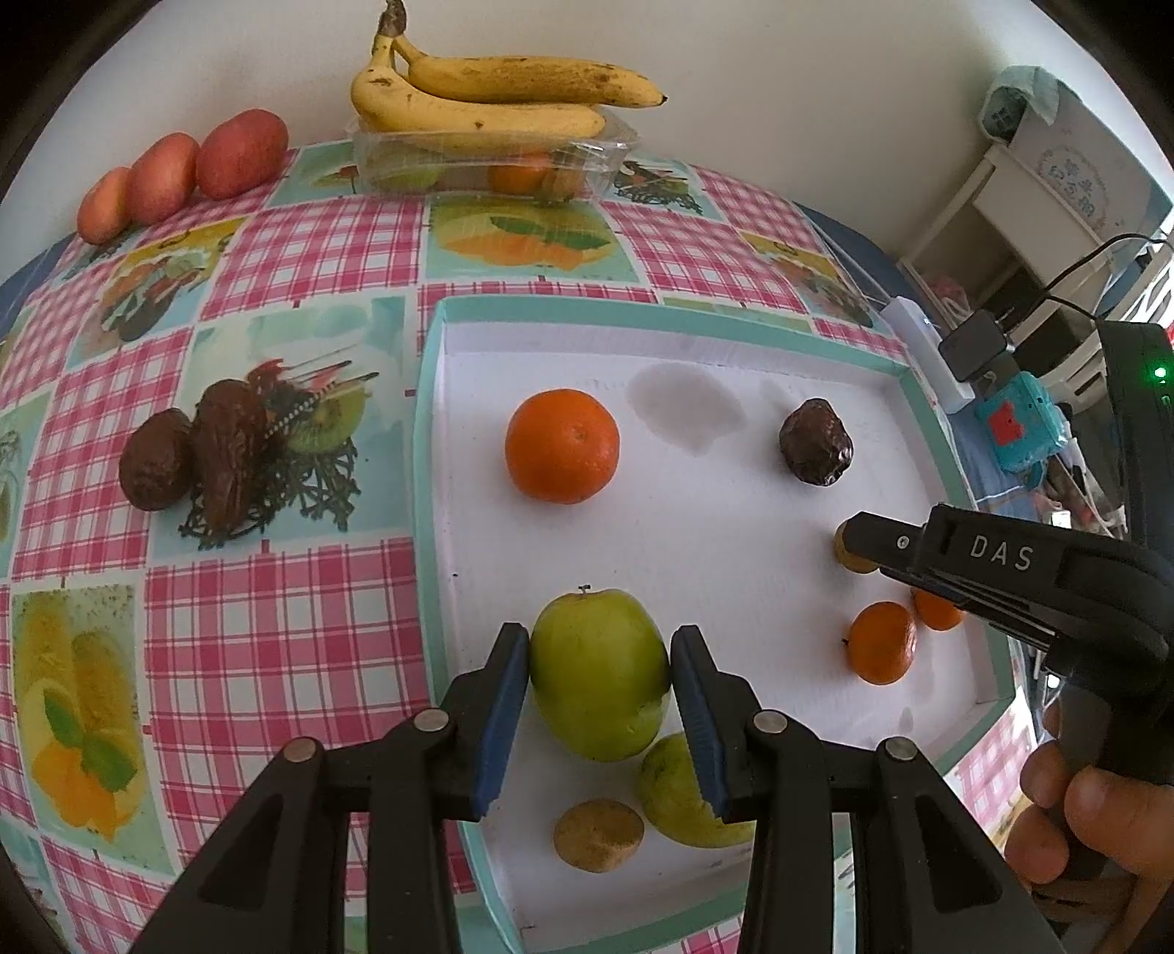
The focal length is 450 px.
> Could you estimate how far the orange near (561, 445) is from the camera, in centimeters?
13.8 cm.
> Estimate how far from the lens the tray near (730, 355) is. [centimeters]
21.5 cm.
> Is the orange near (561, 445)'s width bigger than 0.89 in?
Yep.
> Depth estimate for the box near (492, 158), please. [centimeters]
20.1 cm.
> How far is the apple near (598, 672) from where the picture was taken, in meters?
0.099 m.
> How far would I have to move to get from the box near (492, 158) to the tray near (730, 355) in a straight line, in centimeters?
18.5 cm.
